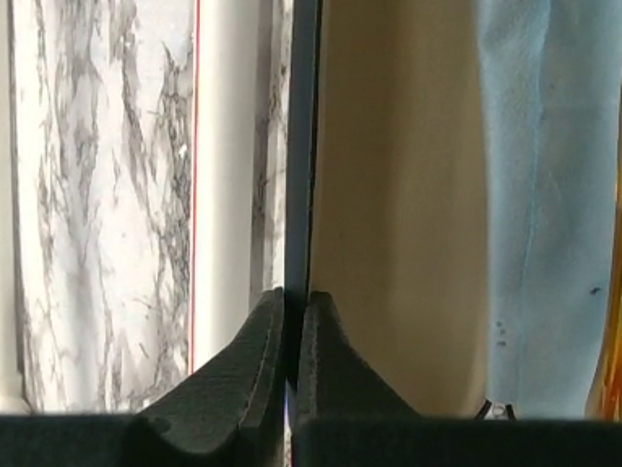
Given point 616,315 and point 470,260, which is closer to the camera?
point 616,315

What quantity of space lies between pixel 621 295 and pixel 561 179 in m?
0.029

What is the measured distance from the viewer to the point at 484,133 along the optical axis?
0.146 metres

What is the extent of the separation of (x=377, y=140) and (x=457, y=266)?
38 mm

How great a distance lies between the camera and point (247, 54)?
0.247 m

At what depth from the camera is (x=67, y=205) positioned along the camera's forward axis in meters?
0.464

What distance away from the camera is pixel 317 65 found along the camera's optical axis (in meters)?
0.128

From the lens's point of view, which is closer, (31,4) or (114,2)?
(114,2)

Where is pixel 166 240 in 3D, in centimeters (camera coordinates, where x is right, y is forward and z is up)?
(-7.7, 34.4, -0.4)

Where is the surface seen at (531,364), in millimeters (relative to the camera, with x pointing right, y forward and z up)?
(54, 153, -32)

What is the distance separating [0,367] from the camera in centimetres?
58.3

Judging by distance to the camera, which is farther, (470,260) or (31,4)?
(31,4)

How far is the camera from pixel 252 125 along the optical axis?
0.833 feet

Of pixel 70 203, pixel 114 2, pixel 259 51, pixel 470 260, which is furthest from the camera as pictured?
pixel 70 203

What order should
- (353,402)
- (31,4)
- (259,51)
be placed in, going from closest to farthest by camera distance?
(353,402), (259,51), (31,4)

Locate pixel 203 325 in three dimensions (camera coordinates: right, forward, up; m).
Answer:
(-0.044, 0.263, -0.038)

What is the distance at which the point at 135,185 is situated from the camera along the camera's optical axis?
0.368 m

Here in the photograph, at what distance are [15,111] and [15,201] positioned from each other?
0.260ft

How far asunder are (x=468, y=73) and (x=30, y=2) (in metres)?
0.455

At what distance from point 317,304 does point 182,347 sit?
0.222m

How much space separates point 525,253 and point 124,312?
302 mm

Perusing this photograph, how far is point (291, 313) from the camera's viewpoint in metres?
0.130

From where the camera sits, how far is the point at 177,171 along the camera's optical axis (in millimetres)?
328
